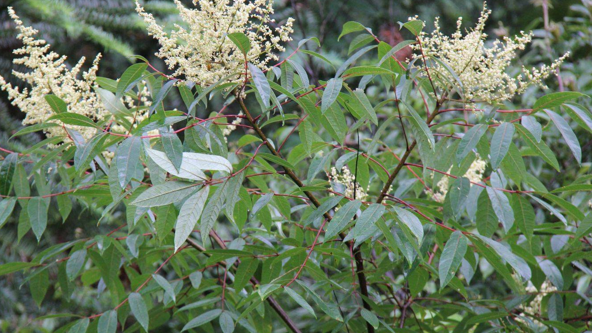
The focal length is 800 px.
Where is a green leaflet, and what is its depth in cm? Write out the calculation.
Pixel: (165, 193)
Edge pixels: (132, 202), (198, 185)
Size in the image = sqrt((198 - 132)**2 + (202 - 185)**2) = 68 px
True size ~ 7.9 cm
Distance = focal length * true size / size in the image = 800 * 7.9 / 68 = 92.9 cm
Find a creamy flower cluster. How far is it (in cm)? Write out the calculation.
Pixel: (213, 28)
Edge pixels: (151, 35), (291, 24)
Size in the image = sqrt((291 - 151)**2 + (35 - 24)**2) = 140 px
True size ~ 17.8 cm
Distance = focal length * true size / size in the image = 800 * 17.8 / 140 = 101.7 cm
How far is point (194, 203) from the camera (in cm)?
92.4
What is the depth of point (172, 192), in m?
0.930
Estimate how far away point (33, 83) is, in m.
1.247
